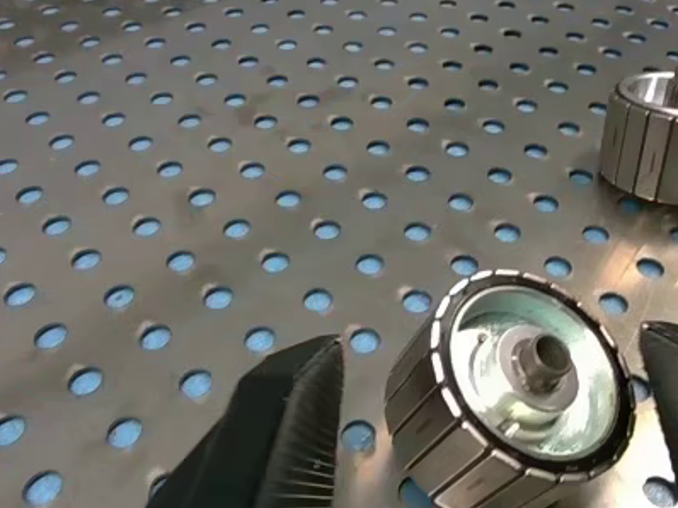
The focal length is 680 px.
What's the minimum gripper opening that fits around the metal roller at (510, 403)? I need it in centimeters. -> Best guess: 4.5 cm.
